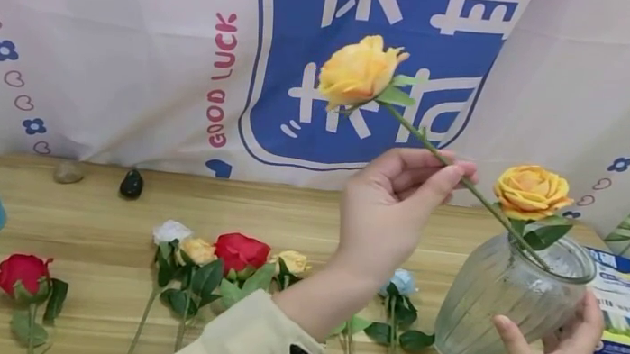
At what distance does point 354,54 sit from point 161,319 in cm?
37.6

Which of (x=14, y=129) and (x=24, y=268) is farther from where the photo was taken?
(x=14, y=129)

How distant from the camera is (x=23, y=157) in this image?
654 mm

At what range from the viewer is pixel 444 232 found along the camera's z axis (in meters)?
0.725

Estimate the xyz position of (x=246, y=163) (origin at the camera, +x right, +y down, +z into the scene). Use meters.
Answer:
(-0.111, -0.023, 0.689)

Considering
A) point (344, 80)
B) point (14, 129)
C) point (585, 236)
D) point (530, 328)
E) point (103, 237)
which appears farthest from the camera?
point (585, 236)

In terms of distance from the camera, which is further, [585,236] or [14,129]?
[585,236]

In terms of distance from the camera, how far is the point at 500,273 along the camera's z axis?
16.62 inches

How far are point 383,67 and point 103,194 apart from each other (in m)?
0.504

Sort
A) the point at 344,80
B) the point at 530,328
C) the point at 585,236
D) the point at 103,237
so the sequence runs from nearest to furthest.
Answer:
the point at 344,80, the point at 530,328, the point at 103,237, the point at 585,236

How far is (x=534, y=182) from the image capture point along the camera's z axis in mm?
374

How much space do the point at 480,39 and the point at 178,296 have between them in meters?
0.492

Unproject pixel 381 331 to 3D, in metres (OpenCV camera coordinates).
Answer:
(0.078, 0.203, 0.516)

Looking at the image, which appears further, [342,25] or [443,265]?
[443,265]

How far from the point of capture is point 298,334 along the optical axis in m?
0.267

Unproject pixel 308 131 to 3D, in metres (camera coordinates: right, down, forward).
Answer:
(-0.012, -0.077, 0.670)

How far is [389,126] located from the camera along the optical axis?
2.101ft

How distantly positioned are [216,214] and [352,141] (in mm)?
242

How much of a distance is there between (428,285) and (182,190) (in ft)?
1.282

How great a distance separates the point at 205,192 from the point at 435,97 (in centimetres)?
36.5

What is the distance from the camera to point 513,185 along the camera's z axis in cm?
37.7

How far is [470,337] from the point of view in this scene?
0.462 meters

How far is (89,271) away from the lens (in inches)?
19.63
